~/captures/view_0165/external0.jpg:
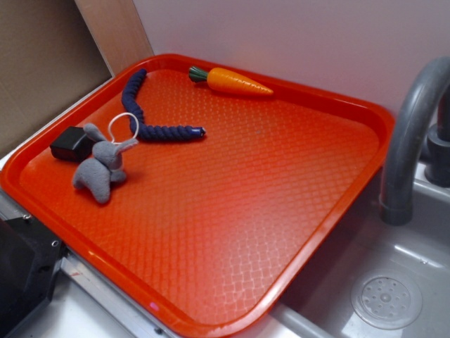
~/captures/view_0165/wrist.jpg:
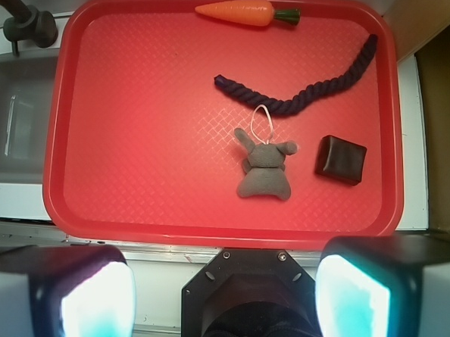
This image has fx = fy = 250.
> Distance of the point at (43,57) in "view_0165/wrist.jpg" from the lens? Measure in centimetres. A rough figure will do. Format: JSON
{"estimate_cm": 30}
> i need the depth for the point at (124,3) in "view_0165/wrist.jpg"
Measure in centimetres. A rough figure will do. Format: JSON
{"estimate_cm": 28}
